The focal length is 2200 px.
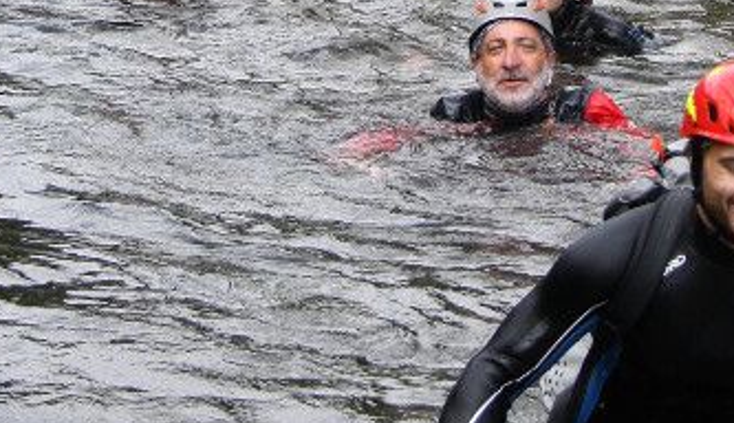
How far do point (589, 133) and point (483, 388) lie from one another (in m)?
5.11

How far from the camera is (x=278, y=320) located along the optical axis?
917cm

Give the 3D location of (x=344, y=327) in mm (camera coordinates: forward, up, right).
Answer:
(9167, -482, -92)

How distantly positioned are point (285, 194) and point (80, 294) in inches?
76.1

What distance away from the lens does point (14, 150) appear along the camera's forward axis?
440 inches

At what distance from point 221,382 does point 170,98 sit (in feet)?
14.3

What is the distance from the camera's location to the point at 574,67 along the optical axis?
1366cm

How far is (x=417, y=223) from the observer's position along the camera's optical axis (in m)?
10.6

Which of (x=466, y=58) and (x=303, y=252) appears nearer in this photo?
(x=303, y=252)

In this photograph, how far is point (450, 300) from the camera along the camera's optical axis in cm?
954

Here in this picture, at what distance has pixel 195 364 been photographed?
28.3ft

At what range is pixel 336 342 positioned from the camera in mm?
9011

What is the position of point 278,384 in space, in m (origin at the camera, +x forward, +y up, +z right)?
(8.50, -0.67, -0.34)

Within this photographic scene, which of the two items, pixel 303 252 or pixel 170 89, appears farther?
pixel 170 89

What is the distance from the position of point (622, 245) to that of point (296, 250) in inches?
136

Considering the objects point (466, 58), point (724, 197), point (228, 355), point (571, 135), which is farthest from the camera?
point (466, 58)

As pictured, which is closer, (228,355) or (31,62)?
(228,355)

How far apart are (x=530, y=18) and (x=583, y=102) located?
56cm

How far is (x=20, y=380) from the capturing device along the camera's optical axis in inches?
326

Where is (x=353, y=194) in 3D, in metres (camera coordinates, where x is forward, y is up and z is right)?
(11.02, 0.08, -0.07)

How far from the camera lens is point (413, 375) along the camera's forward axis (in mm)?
8744

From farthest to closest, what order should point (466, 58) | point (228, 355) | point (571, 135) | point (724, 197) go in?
point (466, 58) > point (571, 135) > point (228, 355) > point (724, 197)

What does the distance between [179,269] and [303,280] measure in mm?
546
